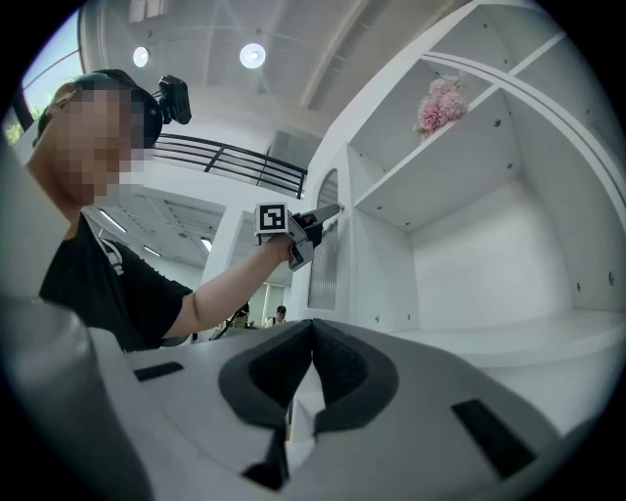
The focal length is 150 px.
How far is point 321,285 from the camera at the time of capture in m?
0.421

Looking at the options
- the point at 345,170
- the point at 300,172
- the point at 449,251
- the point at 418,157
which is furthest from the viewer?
the point at 300,172

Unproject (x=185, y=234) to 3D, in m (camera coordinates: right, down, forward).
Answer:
(-3.012, -0.336, 2.855)

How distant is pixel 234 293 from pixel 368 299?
0.281 metres

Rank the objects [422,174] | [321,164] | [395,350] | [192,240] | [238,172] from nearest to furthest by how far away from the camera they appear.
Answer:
[395,350] < [422,174] < [321,164] < [238,172] < [192,240]

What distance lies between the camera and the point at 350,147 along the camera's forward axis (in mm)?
485

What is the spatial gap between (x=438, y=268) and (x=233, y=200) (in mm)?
2061

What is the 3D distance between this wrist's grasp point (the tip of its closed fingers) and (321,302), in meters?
0.306

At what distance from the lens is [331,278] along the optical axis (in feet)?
1.225

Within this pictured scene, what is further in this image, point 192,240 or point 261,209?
point 192,240

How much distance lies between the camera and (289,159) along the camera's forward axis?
10.891ft

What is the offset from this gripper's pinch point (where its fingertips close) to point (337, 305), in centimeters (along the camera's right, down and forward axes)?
(6.3, 7.3, 20.1)

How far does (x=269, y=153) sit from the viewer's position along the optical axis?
10.301 ft

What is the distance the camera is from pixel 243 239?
2.770 meters

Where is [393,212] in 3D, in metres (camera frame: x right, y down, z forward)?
(0.220, -0.097, 0.363)

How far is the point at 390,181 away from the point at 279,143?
3866 mm

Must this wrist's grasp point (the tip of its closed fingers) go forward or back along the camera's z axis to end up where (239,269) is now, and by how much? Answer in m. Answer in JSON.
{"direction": "forward", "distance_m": 0.186}

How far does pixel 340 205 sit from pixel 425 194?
213 millimetres

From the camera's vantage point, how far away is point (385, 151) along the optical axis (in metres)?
0.478

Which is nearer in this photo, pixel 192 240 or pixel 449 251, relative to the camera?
pixel 449 251

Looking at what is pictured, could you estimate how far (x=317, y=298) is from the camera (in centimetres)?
42.1

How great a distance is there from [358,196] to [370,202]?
5.7 centimetres

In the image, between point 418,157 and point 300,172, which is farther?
point 300,172

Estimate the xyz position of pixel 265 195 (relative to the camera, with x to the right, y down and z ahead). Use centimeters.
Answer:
(-65.1, -74.2, 193.3)

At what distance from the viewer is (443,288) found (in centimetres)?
30.5

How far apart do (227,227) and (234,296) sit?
5.155 ft

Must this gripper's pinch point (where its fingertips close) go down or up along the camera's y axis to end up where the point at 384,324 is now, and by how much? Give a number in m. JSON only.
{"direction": "down", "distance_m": 0.116}
